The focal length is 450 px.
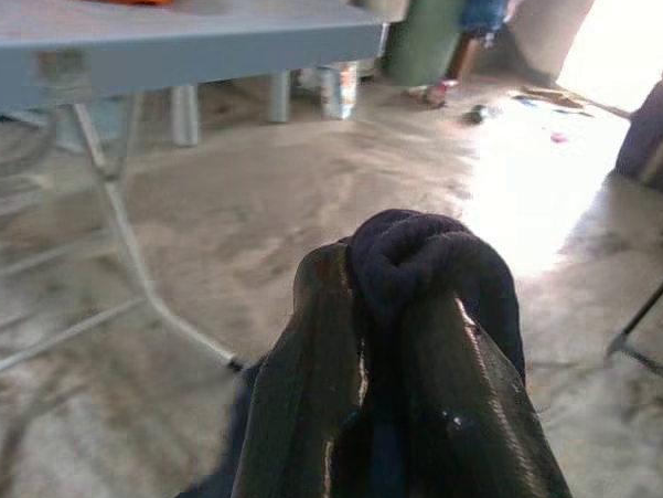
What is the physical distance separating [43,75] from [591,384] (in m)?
1.267

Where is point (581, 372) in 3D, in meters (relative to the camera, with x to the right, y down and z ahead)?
(0.648, 0.320, 1.143)

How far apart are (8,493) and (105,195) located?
0.515 metres

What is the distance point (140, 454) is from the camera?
0.821m

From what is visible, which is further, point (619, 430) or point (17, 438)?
point (619, 430)

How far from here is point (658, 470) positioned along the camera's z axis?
960mm

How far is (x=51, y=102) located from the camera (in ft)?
1.044

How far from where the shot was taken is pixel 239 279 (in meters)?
1.150

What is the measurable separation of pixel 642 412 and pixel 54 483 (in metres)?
1.268

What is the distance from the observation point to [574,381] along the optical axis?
111.9cm

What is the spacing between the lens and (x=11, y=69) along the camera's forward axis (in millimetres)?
294

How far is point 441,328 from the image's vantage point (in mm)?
67

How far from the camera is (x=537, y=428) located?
61 millimetres

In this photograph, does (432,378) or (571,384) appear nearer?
(432,378)

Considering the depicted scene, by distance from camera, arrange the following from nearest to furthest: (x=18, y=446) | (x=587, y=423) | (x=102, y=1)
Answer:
1. (x=102, y=1)
2. (x=18, y=446)
3. (x=587, y=423)

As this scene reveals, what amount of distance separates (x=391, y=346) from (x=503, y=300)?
28 millimetres

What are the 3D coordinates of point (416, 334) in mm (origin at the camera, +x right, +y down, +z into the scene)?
(13, 13, 68)

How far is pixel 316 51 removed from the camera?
479mm

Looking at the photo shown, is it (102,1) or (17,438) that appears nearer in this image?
(102,1)

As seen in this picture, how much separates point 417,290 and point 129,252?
88.1 centimetres

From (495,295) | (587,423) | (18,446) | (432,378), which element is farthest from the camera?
(587,423)

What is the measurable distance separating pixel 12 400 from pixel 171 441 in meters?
0.306

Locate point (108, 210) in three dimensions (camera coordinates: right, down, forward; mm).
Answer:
(-406, -70, 830)
